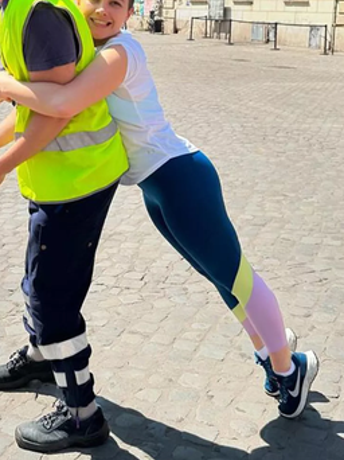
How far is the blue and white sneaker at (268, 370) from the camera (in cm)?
276.2
